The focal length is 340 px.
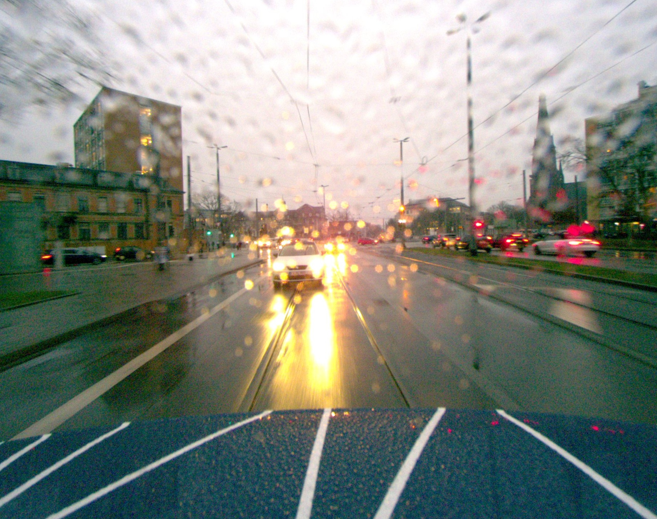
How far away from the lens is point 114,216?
5495 cm

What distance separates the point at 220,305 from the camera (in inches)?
355

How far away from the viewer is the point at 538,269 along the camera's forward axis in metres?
13.2

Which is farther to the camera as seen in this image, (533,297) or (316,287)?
(316,287)

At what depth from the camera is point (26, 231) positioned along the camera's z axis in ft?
64.1

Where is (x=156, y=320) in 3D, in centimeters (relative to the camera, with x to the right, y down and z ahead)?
(-388, 136, 768)

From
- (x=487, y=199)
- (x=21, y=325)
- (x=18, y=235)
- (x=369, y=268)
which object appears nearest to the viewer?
(x=21, y=325)

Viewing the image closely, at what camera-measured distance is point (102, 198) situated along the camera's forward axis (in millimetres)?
53805

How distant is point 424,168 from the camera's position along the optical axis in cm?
1977

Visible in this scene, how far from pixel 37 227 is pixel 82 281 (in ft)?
28.1

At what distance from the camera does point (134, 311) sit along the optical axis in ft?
26.9

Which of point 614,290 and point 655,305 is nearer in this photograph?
point 655,305

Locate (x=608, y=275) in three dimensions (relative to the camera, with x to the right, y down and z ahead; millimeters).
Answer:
(9165, 513, 11076)

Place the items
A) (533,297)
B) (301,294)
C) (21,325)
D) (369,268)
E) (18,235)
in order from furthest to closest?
(18,235)
(369,268)
(301,294)
(533,297)
(21,325)

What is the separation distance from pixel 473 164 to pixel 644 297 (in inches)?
535

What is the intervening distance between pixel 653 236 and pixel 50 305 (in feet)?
200

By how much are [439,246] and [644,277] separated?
23440 millimetres

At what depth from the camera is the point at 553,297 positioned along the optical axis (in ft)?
27.5

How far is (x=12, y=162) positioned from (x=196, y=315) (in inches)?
2383

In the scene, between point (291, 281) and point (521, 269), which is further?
point (521, 269)

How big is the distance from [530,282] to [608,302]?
9.92 feet

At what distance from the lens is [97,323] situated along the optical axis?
7158 mm

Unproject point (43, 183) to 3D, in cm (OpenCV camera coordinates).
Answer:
(-4143, -1099, 4824)
